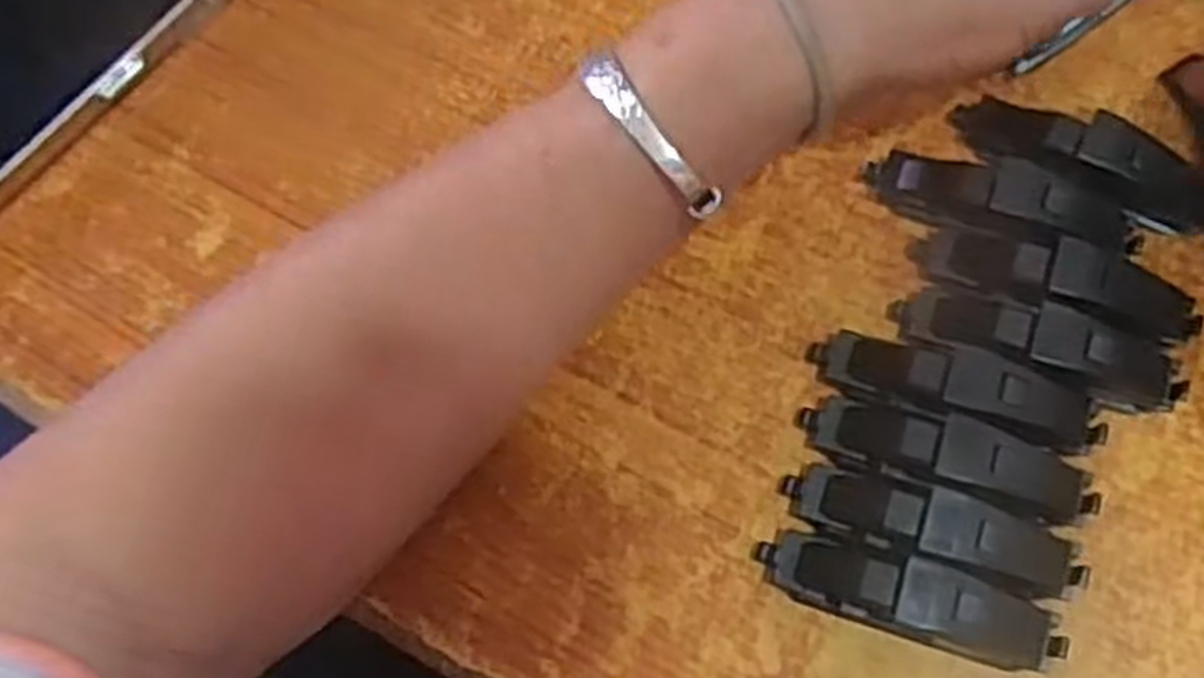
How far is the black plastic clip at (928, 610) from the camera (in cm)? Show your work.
Opposite edges: (758, 547), (1063, 648)
Real size ≈ 8.6 cm
Size in pixels = sqrt((1063 - 758)^2 + (648 - 547)^2) = 321 px
Focal length ≈ 1120 px
Depth = focal length * real size / size in pixels = 1120 * 8.6 / 321 = 30.0 cm
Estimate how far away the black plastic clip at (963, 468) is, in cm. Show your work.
Opposite edges: (800, 412), (1094, 504)
Real size ≈ 8.5 cm
Size in pixels = sqrt((1094 - 800)^2 + (504 - 412)^2) = 308 px
Depth = focal length * real size / size in pixels = 1120 * 8.5 / 308 = 30.9 cm
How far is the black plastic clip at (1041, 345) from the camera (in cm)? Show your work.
Opposite edges: (911, 297), (1184, 393)
Real size ≈ 8.3 cm
Size in pixels = sqrt((1184 - 911)^2 + (393 - 297)^2) = 289 px
Depth = focal length * real size / size in pixels = 1120 * 8.3 / 289 = 32.2 cm
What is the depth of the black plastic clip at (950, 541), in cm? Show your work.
Opposite edges: (790, 476), (1079, 574)
Real size ≈ 8.3 cm
Size in pixels = sqrt((1079 - 790)^2 + (574 - 476)^2) = 305 px
Depth = focal length * real size / size in pixels = 1120 * 8.3 / 305 = 30.5 cm
